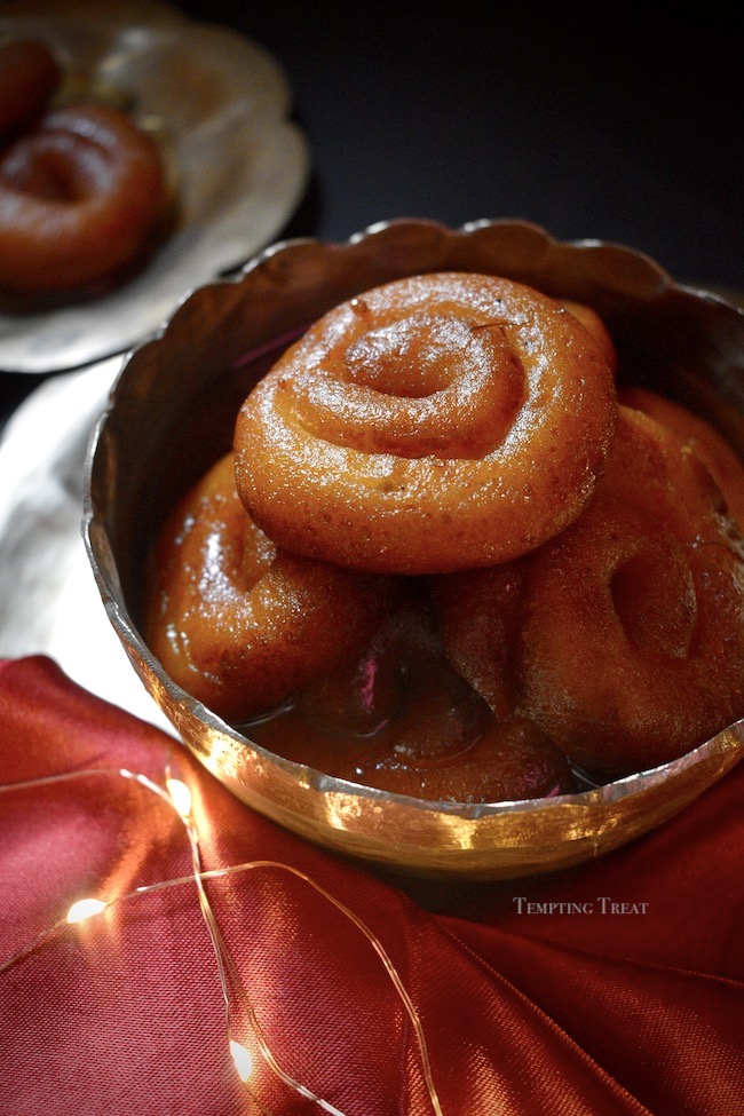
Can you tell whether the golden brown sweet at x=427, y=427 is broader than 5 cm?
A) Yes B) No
A
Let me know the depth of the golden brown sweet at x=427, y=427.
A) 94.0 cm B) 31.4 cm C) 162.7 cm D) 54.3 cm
B
